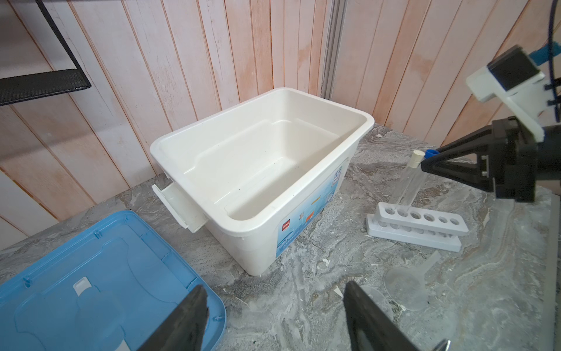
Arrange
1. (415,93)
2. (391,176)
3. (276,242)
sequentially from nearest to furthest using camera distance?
1. (276,242)
2. (391,176)
3. (415,93)

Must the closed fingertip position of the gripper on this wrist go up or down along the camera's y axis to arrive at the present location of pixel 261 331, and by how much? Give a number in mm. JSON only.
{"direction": "down", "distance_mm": 149}

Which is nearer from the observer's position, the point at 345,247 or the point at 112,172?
the point at 345,247

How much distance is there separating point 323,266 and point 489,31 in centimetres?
66.1

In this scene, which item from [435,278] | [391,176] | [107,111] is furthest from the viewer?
[391,176]

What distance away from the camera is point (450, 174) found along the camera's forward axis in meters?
0.28

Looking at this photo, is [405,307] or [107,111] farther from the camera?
[107,111]

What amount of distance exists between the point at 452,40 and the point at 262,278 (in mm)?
735

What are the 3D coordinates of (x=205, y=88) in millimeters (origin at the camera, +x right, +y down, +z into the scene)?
(-180, -224, 510)

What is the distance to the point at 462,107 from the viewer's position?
0.57 m

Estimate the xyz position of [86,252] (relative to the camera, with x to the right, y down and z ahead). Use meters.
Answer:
(-0.348, 0.123, 0.363)

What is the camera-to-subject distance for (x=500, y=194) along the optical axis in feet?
0.76

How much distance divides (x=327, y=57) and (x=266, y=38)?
309mm

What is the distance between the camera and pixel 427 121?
2.111 feet

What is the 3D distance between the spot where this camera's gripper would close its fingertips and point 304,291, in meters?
0.25

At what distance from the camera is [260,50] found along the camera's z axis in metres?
0.57

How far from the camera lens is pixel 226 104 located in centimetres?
57.1

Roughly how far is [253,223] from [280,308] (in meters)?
0.18

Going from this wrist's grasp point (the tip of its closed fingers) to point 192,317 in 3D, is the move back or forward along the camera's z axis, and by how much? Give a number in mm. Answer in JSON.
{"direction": "back", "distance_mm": 17}

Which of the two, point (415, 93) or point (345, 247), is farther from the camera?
point (415, 93)

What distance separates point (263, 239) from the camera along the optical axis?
0.825 ft

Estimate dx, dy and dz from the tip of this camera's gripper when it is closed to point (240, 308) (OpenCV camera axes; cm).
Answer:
(-5.1, 13.1, 20.6)

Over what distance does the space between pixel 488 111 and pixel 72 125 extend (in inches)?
38.73

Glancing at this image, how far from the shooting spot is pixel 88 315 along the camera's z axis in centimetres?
29.2

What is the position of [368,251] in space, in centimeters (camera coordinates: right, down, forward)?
(17.4, 12.1, 36.2)

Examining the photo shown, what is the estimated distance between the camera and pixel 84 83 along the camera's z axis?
10.06 inches

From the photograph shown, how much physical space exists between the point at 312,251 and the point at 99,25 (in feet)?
1.74
